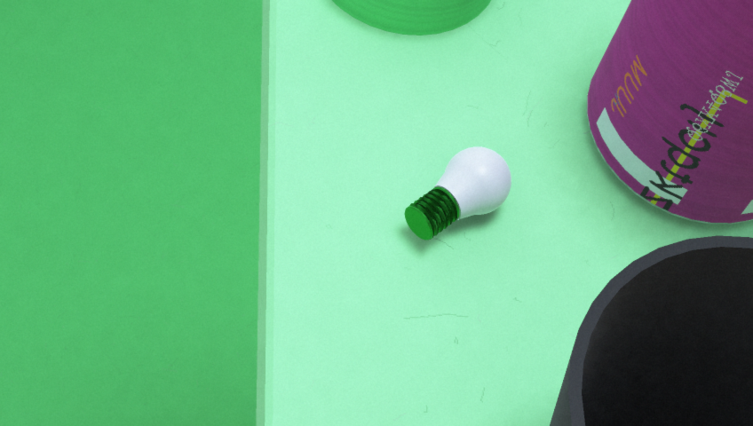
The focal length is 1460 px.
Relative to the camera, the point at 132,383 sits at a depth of 129 cm.
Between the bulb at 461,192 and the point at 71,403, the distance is 91 cm.
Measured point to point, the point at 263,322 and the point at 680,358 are 12 cm apart.
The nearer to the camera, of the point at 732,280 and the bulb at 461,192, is the point at 732,280.
